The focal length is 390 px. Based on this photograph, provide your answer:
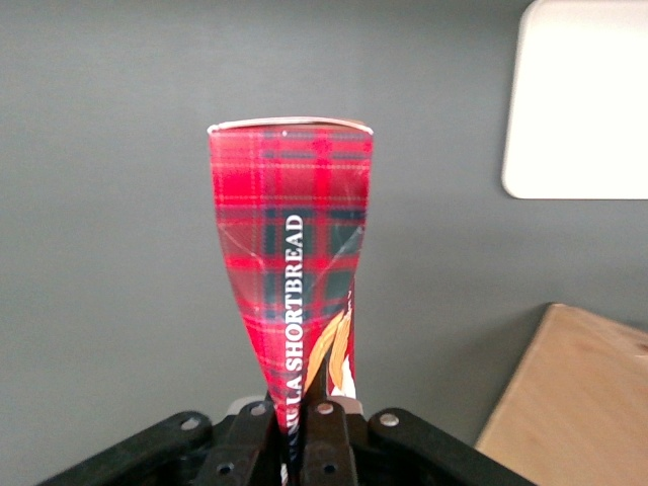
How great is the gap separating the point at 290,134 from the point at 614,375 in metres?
0.56

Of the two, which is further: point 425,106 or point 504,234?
point 504,234

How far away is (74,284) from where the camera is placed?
61.9 cm

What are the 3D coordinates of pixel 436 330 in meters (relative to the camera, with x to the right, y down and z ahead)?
(0.180, 0.135, 0.641)

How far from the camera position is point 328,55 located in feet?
1.73

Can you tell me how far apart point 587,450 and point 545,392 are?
0.11 meters

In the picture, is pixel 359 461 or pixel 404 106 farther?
pixel 404 106

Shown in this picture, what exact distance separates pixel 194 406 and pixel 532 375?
56.5 cm

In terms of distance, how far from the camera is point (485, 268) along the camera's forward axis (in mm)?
611

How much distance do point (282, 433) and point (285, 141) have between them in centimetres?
8.5

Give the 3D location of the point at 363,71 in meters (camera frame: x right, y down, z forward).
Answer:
(0.050, -0.240, 0.532)

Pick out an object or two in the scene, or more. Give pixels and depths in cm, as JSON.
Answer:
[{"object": "tray", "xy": [582, 101], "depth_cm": 54.0}, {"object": "plaid box", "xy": [294, 253], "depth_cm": 10.5}]

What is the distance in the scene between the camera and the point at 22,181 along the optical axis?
57.3 centimetres

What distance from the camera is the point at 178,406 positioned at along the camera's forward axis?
684mm

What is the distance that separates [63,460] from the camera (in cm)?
71.7

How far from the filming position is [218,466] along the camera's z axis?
0.281ft

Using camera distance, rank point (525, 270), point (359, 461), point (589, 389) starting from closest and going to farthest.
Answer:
1. point (359, 461)
2. point (589, 389)
3. point (525, 270)

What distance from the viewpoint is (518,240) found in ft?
1.96
